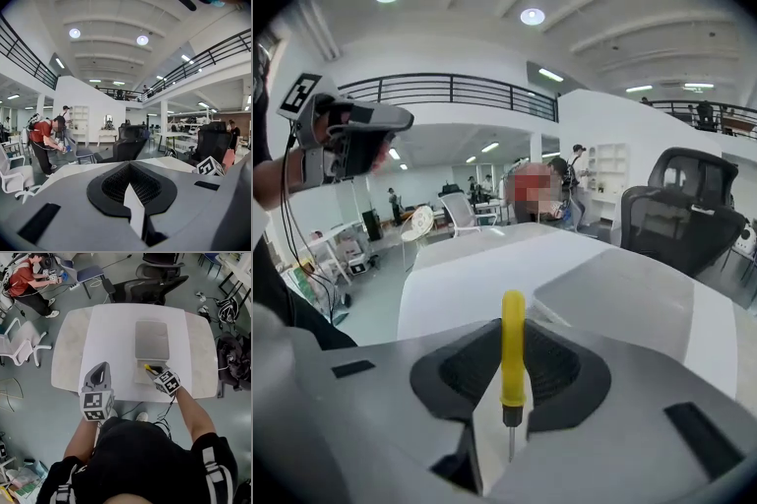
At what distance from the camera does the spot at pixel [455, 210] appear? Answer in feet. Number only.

5.1

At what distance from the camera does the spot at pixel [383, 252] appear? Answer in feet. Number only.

9.9

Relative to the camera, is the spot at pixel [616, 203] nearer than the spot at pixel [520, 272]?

Nope.

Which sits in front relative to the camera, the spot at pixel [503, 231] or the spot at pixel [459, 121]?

spot at pixel [503, 231]

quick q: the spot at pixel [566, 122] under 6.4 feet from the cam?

Nope.

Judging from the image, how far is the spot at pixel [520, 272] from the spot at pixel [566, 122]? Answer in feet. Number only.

16.1

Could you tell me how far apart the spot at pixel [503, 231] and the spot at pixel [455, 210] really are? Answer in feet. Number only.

3.4

